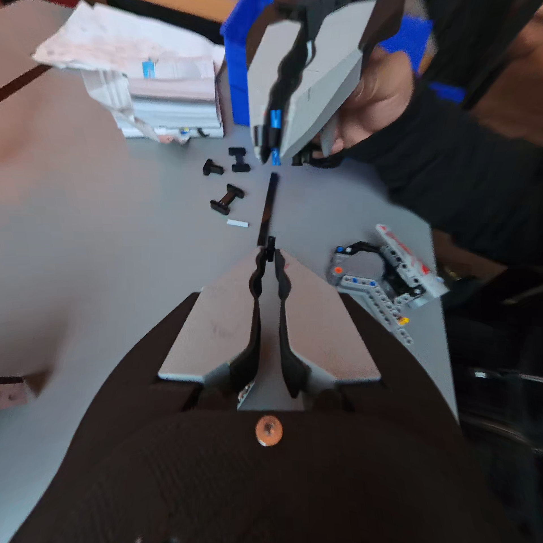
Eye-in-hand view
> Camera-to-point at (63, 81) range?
33.2 centimeters
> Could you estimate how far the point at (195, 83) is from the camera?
30.7 centimeters
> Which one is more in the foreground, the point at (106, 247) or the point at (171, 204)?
The point at (106, 247)
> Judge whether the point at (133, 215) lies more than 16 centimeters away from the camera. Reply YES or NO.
YES
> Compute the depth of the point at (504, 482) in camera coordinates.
17.8 centimeters
